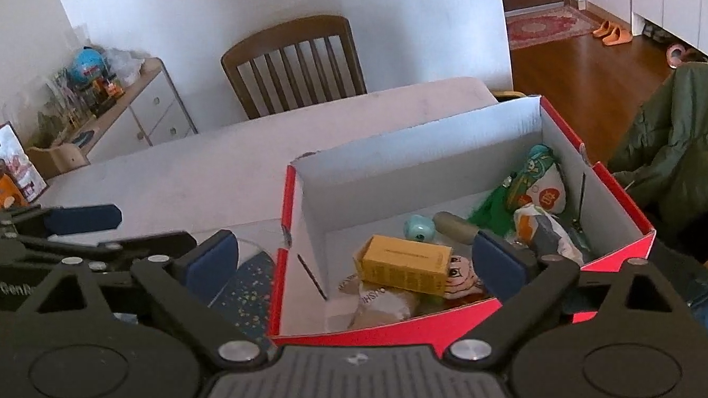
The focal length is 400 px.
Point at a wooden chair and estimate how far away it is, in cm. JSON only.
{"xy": [296, 63], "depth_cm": 132.0}
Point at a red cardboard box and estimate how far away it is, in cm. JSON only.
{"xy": [619, 206], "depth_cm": 24.9}
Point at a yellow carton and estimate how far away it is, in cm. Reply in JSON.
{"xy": [405, 264], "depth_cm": 30.1}
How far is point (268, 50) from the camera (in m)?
1.263
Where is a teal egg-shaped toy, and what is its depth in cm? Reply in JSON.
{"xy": [419, 227], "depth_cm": 35.7}
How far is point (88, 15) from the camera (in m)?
1.257
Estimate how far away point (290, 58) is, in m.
1.312
